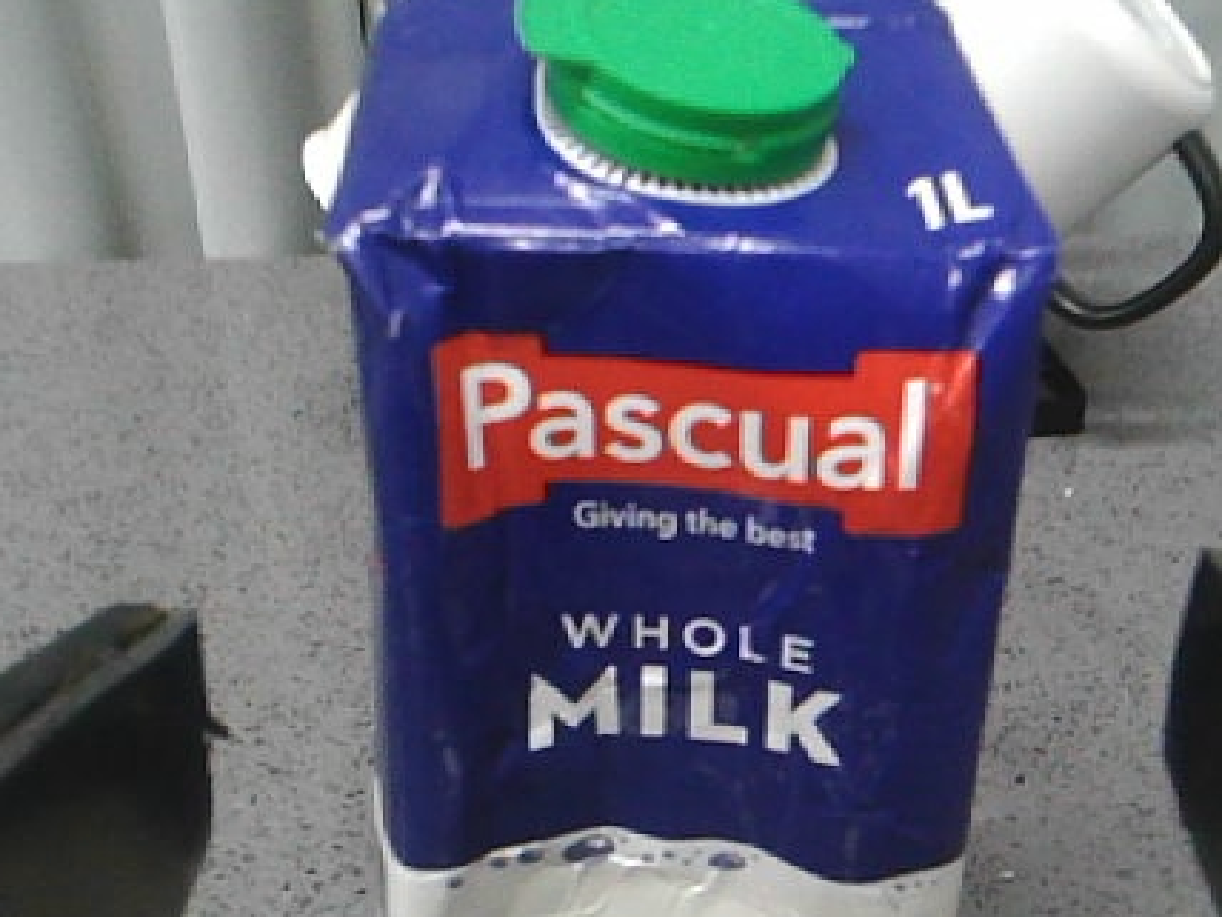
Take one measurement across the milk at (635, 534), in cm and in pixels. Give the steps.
Physical size ≈ 6.7 cm
Endpoints: (374, 502), (1006, 581)
Size in pixels = √((1006 - 374)² + (581 - 502)²) = 637 px
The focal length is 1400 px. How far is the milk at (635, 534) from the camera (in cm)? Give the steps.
Distance from the camera = focal length · physical size / size in pixels = 1400 · 6.7 / 637 = 14.7 cm
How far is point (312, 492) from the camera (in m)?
0.44
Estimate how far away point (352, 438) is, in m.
0.47
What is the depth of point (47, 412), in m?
0.48
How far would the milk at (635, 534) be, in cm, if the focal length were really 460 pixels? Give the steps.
Distance from the camera = focal length · physical size / size in pixels = 460 · 6.7 / 637 = 4.8 cm
